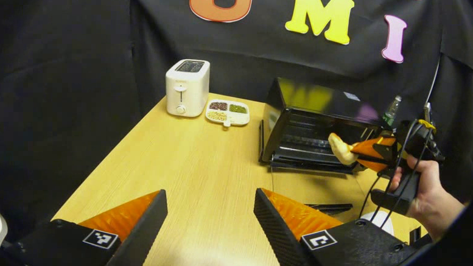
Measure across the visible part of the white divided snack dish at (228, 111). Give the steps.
Real span ≈ 15.1 cm
Edges: (205, 111), (250, 115)
Span in pixels = √((250 − 205)² + (115 − 111)²) = 45 px
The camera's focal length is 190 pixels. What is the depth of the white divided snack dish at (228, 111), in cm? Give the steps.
Distance = focal length × real span / span in pixels = 190 × 15.1 / 45 = 63.8 cm
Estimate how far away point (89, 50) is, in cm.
56.7
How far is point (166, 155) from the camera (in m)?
0.47
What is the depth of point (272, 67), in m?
0.81
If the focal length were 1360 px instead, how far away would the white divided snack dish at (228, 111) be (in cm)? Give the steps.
Distance = focal length × real span / span in pixels = 1360 × 15.1 / 45 = 456.4 cm
